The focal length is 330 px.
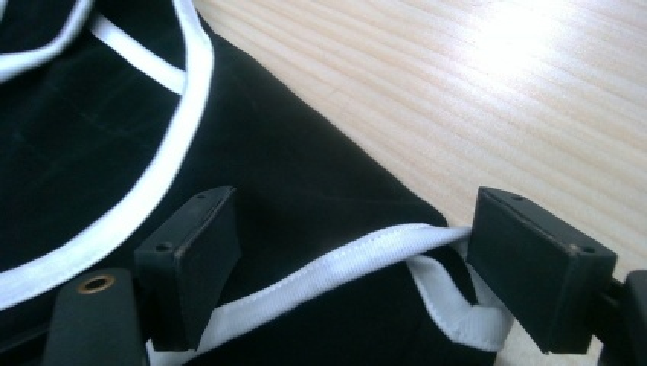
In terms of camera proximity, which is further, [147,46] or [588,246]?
[147,46]

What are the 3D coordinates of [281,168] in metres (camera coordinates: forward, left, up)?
(0.109, 0.014, 0.005)

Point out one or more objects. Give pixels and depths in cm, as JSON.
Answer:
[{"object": "white strap", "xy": [336, 264], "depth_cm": 8.8}]

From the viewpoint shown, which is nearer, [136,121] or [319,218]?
[319,218]

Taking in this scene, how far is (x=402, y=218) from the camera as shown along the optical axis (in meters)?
0.10

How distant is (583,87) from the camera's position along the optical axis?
0.14 m

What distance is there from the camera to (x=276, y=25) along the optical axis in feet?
0.54

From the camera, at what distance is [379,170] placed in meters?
0.12

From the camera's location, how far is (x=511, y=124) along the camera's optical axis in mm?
134

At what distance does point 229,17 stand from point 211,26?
11mm

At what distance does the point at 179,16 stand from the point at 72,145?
8.0cm

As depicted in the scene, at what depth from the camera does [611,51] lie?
14.9 cm

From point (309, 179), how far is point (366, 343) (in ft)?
0.16

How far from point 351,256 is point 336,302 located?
0.041 feet

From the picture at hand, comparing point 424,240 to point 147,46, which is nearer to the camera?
point 424,240

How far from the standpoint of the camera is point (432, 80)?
0.14 metres

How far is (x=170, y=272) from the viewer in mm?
63

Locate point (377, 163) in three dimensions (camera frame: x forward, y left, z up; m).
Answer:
(0.127, -0.021, 0.007)
